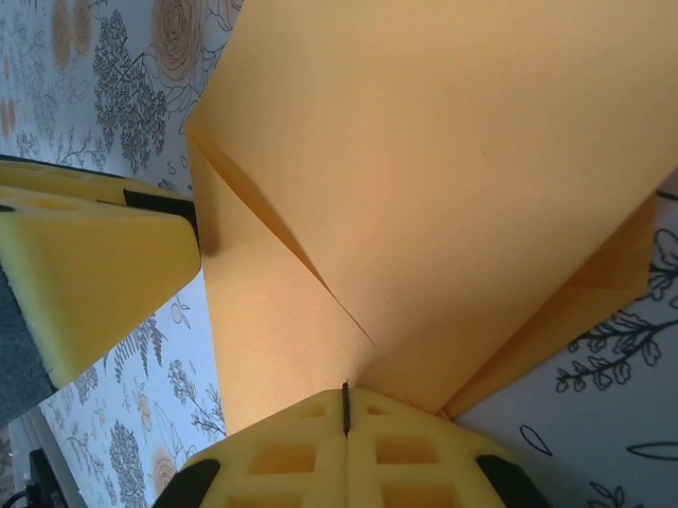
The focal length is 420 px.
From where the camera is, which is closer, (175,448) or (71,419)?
(175,448)

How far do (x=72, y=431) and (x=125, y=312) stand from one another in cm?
30.3

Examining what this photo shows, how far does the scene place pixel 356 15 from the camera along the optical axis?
8.0cm

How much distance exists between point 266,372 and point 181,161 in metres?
0.080

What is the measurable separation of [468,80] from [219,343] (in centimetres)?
10.2

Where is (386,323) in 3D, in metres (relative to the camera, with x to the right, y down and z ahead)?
(0.009, 0.014, 0.085)

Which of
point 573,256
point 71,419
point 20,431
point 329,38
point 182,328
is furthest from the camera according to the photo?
point 20,431

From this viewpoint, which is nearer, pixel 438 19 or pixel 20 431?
pixel 438 19

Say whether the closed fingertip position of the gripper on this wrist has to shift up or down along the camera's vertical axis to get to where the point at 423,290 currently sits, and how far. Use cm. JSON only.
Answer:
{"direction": "up", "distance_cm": 2.9}

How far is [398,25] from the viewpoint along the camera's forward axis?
7.4 centimetres

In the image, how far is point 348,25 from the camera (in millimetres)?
81

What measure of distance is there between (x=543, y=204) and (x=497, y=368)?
2.9 centimetres

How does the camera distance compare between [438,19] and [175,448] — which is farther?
[175,448]

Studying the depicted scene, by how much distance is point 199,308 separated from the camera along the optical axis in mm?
146

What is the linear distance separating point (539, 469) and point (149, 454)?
191 millimetres

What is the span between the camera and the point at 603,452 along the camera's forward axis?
0.061m

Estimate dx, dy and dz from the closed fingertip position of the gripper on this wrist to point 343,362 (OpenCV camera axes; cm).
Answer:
(-0.1, -1.1, 0.1)

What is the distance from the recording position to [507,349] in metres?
0.069

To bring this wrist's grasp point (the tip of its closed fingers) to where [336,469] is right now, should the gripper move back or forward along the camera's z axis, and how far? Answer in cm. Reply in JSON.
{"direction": "back", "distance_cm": 3.3}

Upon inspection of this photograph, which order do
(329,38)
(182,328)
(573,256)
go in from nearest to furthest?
(573,256) → (329,38) → (182,328)

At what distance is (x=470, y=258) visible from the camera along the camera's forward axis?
7.1 centimetres

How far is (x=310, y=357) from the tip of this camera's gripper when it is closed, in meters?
0.016

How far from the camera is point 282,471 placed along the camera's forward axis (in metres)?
0.071

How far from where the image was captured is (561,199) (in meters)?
0.060

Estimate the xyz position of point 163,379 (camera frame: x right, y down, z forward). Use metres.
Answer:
(-0.076, 0.054, 0.176)

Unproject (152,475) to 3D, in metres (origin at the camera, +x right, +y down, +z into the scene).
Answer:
(-0.092, 0.108, 0.198)
